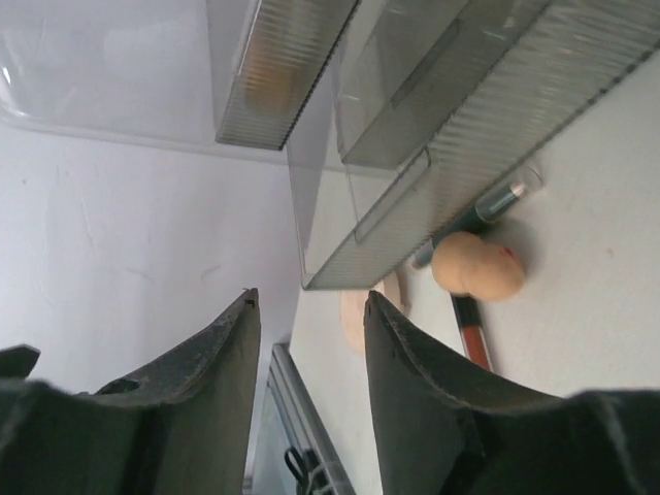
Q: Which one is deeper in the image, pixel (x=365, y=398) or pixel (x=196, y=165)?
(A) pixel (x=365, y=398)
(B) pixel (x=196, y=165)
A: B
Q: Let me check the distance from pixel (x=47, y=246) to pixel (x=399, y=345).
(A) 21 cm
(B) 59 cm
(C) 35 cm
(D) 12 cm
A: B
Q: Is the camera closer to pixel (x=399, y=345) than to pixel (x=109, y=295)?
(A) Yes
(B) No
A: A
